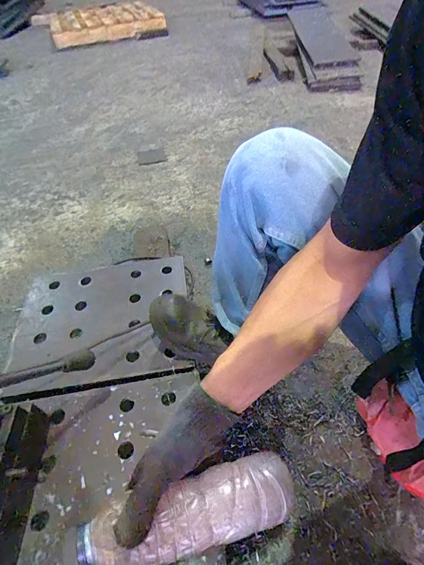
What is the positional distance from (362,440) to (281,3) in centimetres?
267.7

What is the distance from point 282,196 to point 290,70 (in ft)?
5.318

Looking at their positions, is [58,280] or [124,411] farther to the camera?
[58,280]

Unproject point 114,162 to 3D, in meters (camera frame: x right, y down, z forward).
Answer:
(-0.415, -0.512, 1.356)

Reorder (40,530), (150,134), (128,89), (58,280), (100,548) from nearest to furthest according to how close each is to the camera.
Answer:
(100,548)
(40,530)
(58,280)
(150,134)
(128,89)

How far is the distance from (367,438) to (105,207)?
103.4 centimetres

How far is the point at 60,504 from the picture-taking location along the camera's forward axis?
0.468 meters

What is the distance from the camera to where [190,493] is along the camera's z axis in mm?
313

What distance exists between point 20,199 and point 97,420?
1.022 metres

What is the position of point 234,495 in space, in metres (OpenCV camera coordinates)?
(0.022, 0.209, 0.312)

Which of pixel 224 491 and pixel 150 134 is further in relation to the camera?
pixel 150 134

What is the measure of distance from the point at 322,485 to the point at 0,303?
2.894ft

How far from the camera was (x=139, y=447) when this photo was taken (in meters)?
0.518

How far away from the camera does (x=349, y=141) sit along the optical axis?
1.285 m

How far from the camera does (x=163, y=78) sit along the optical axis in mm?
1815

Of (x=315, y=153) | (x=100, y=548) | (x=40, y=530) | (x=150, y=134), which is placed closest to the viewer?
(x=100, y=548)

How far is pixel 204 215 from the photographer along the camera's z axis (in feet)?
3.443

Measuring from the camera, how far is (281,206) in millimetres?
355

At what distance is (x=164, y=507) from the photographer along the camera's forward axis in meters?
0.301

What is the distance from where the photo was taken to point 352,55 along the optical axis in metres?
1.658

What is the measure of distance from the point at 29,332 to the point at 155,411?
33.9cm

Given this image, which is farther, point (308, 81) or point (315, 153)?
point (308, 81)

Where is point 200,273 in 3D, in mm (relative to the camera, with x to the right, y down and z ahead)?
(-34, -27, 897)
